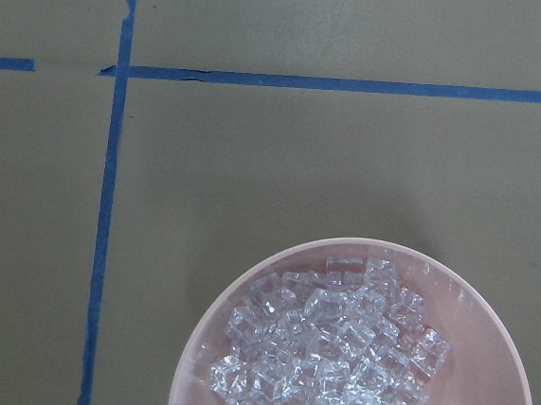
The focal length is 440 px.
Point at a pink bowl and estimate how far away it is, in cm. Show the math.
Location: (495, 349)
Edge pixels: (199, 321), (500, 321)
Span in the image = 500 - 199 = 301 px
True span: about 17.1 cm
Depth = focal length * true span / span in the image = 440 * 17.1 / 301 = 25.0 cm
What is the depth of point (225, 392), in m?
0.29
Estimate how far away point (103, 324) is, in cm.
33.8
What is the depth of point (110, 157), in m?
0.35
